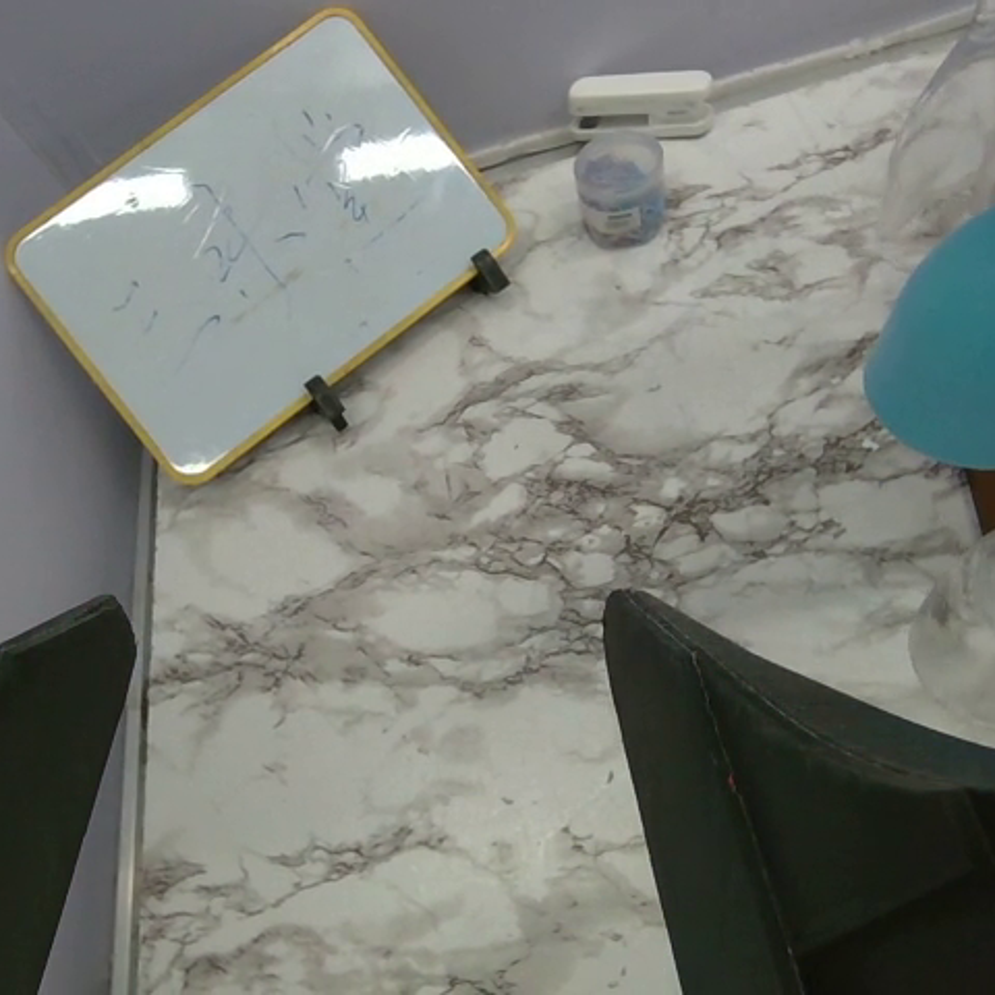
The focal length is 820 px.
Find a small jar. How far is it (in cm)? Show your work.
Position in the image: (620, 164)
Opposite edges: (616, 133), (624, 245)
Size in the image = sqrt((624 - 616)**2 + (245 - 133)**2) = 112 px
True size ~ 7.5 cm
Distance = focal length * true size / size in the image = 820 * 7.5 / 112 = 54.9 cm
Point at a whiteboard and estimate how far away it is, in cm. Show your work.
Position in the image: (299, 216)
Opposite edges: (92, 372), (429, 114)
Size in the image = sqrt((429 - 92)**2 + (372 - 114)**2) = 424 px
True size ~ 29.4 cm
Distance = focal length * true size / size in the image = 820 * 29.4 / 424 = 56.9 cm
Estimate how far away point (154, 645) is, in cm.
53.5
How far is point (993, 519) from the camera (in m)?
0.417
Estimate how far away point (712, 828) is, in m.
0.101
